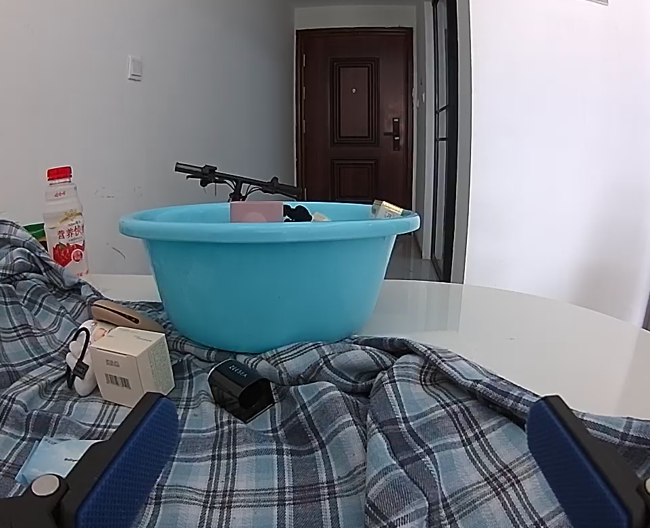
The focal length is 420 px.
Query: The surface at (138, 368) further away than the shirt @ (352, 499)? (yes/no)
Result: yes
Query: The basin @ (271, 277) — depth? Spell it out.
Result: twelve inches
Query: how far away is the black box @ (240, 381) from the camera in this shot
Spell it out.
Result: eleven inches
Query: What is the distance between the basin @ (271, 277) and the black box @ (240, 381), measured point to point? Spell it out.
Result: three inches
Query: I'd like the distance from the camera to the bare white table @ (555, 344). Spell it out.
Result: fifteen inches
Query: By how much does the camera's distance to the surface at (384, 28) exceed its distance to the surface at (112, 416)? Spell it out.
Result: one hundred thirty-seven inches
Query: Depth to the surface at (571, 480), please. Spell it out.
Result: three inches
